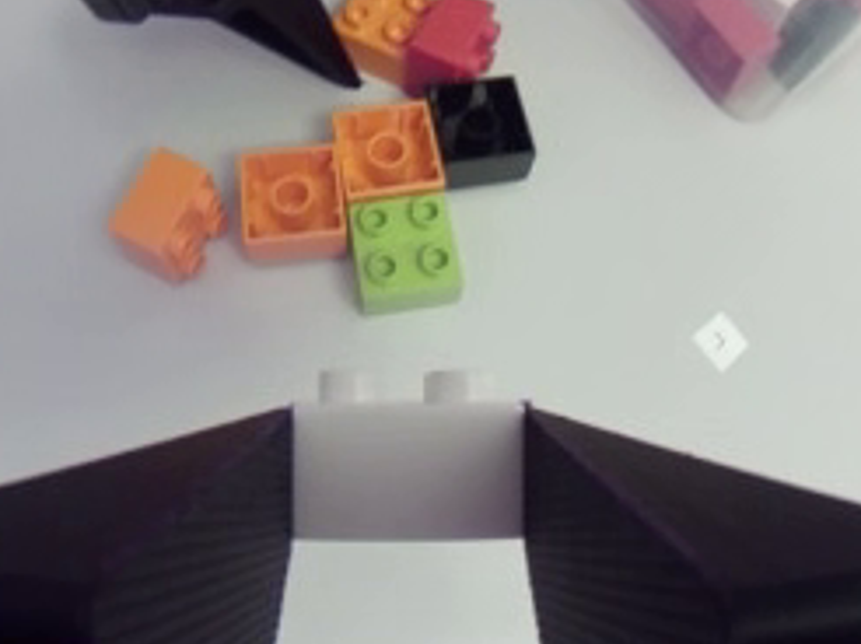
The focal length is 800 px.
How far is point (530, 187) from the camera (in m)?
0.28
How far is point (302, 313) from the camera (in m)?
0.25
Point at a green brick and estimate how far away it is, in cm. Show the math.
Pixel: (400, 225)
Edges: (397, 200), (413, 304)
Size in pixels = √((413 − 397)² + (304 − 200)²) = 105 px
Real size ≈ 3.3 cm
Depth = focal length × real size / size in pixels = 800 × 3.3 / 105 = 25.1 cm
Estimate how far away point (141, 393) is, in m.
0.24
